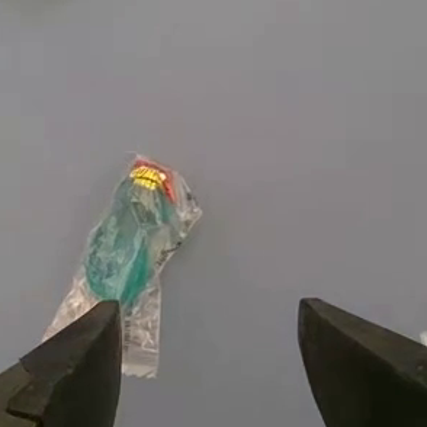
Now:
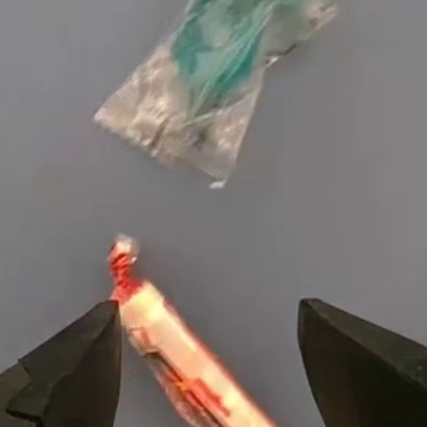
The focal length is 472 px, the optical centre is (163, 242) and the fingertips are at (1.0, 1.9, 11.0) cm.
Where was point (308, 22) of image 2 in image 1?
[183, 223]
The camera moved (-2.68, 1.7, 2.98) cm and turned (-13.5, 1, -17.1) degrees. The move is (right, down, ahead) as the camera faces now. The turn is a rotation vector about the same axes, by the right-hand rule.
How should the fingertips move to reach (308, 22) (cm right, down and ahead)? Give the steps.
Same point in image 1: (183, 223)
Lens distortion: small
With the camera's turn undone = (183, 223) rotated by (13.5, -1, 17.1) degrees = (197, 116)
Disparity in x = 197 − 308 = -111 px
Pixels from centre = 197 − 163 = 34 px
Depth = (focal length × move right − pixels from centre × move ahead) ÷ disparity = (472 × (-2.68) − 34 × 2.98) ÷ (-111) = (-1264.96 − 101.32) ÷ (-111) = -1366.28 ÷ (-111) = 12.3 cm
Right of the camera = (x − centre x) × depth ÷ focal length = (308 − 163) × 12.3 ÷ 472 = 3.8 cm
Down from the camera = (y − centre y) × depth ÷ focal length = (22 − 242) × 12.3 ÷ 472 = -5.7 cm
Offset = (right, down, depth) − fingertips = (3.8, -5.7, 12.3) − (1.0, 1.9, 11.0) = (2.8, -7.6, 1.3) cm
If I closed now, would that point be between the fingertips? no
